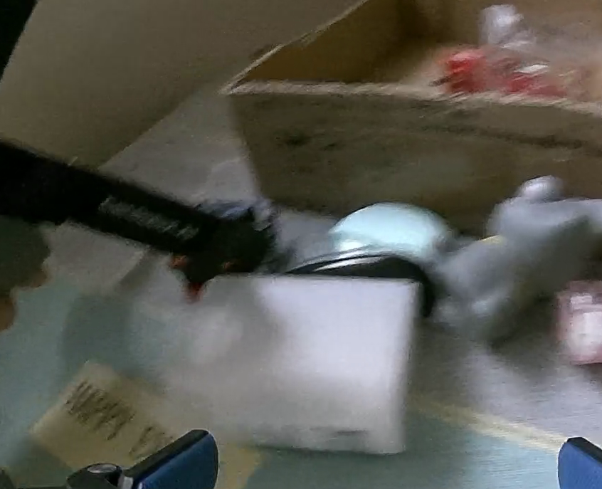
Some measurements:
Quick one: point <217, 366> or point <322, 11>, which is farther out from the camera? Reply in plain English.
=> From the camera's viewpoint, the farther of point <322, 11> and point <217, 366> is point <322, 11>.
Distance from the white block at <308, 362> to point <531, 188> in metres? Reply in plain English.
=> The white block at <308, 362> lies at a distance from point <531, 188> of about 0.110m.
